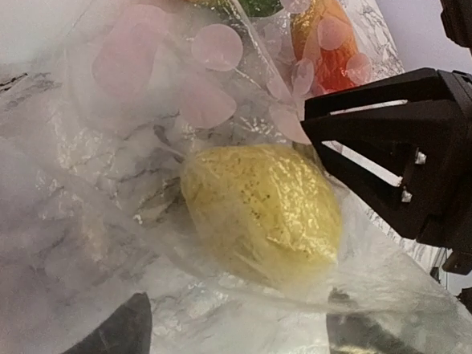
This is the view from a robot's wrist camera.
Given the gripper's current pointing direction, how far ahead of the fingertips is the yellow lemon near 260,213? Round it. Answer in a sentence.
Looking down the gripper's axis, the fingertips are behind the yellow lemon near 260,213 by 3 cm.

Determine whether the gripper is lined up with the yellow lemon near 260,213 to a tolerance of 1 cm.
no

